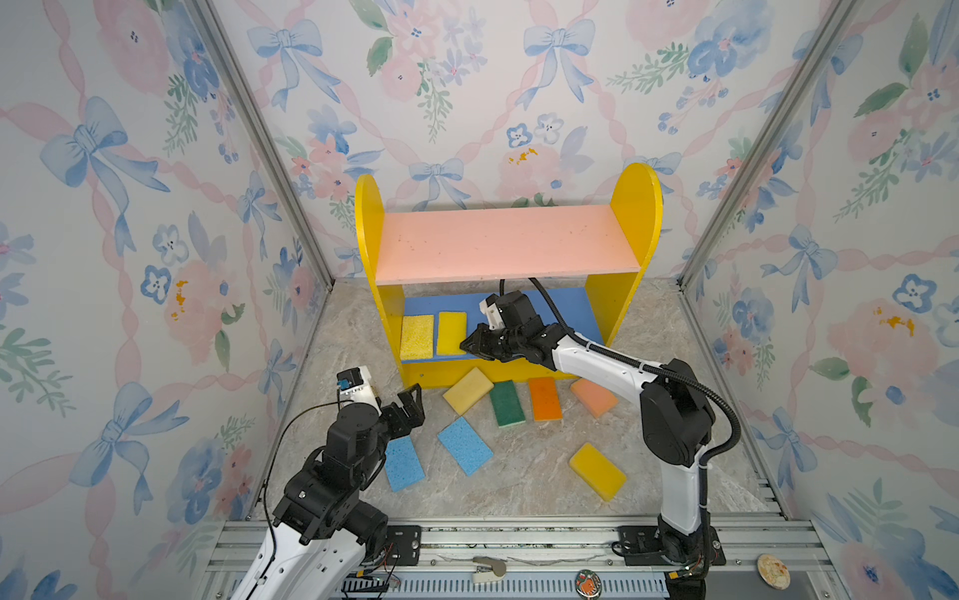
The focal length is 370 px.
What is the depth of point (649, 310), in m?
1.16
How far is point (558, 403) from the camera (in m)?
0.94
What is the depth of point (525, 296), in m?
0.71
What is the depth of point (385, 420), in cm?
62.8
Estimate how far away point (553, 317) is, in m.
0.66
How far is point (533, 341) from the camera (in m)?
0.68
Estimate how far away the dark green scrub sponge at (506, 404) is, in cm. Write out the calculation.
Edge pixels: (499, 381), (513, 427)
Real span ≈ 12.0 cm
Span in pixels = √((513 - 499)² + (427 - 381)²) = 48 px
Depth = focal length × real span / span in pixels = 370 × 12.0 / 48 = 92.5 cm
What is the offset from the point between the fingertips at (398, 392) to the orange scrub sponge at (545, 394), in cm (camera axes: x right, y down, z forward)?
32.6, 5.0, 22.9
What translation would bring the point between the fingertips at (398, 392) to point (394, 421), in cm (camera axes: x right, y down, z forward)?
1.8, 2.9, -10.1
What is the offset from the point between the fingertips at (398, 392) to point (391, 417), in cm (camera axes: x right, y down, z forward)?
1.3, 2.1, -10.4
